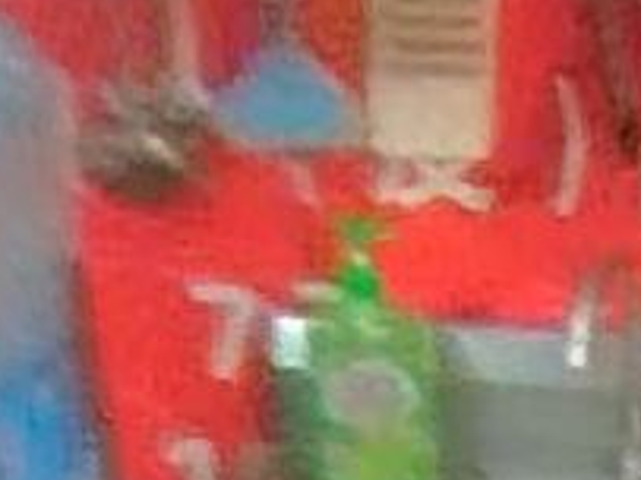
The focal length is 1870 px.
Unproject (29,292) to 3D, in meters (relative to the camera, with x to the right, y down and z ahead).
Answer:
(-0.203, 0.036, 1.295)

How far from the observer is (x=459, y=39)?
148.0cm

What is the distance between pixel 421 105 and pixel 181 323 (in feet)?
0.992

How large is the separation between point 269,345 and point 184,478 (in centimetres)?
18.1

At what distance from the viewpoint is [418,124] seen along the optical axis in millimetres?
1564

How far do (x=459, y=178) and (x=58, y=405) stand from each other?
42.7 centimetres

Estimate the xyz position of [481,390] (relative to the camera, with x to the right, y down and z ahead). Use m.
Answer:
(0.133, 0.125, 1.570)

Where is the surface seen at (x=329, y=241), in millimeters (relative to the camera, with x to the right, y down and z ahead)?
(8, 1, 1592)

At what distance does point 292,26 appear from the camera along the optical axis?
5.127ft

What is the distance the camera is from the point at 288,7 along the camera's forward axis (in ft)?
5.067

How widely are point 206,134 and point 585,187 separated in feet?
1.172

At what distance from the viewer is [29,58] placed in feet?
3.876

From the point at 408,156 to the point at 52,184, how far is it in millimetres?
418

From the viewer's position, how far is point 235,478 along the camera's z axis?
5.572 feet

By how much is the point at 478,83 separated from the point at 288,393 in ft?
1.083

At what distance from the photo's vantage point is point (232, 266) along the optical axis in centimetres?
162.7

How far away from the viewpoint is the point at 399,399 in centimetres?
159.8

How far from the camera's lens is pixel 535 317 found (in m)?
1.572
